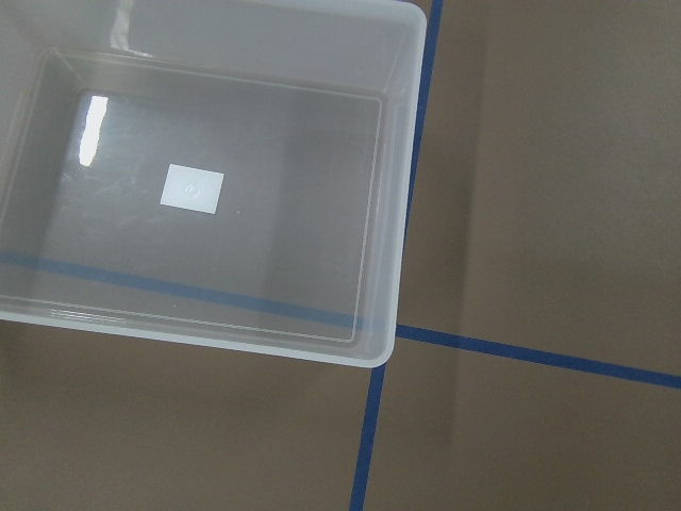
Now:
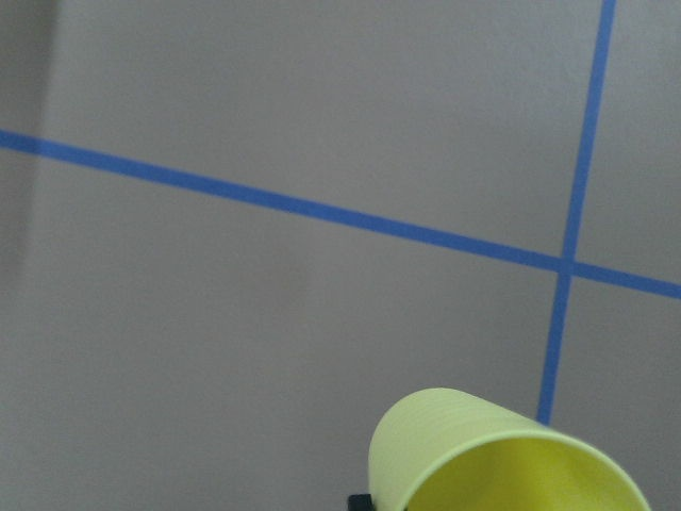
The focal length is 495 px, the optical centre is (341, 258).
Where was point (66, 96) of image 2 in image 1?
[484, 303]
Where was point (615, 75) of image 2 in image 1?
out of view
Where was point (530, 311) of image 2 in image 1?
out of view
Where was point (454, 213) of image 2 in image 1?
out of view
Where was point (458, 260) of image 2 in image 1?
out of view
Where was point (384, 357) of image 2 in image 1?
out of view
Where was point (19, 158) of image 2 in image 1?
[456, 350]
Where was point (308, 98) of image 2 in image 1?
[652, 293]
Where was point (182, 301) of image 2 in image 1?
[581, 458]
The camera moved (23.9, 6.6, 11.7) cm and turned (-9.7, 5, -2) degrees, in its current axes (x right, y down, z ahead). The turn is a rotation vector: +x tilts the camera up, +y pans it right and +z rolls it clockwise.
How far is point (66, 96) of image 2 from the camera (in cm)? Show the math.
In image 1: (484, 303)
Lens distortion: small
Corrected for the turn = (484, 303) rotated by (9.7, -5, 2) degrees = (438, 223)
Shift in x = 438 - 66 = 372 px
Pixels from centre = 438 - 341 = 97 px
Depth = (focal length * move right - pixels from centre * move ahead) / shift = (495 * 23.9 - 97 * 11.7) / 372 = (11830.5 - 1134.9) / 372 = 10695.6 / 372 = 28.8 cm
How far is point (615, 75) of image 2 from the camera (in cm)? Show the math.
In image 1: out of view, so can't triangulate
Estimated depth ~ 33.8 cm
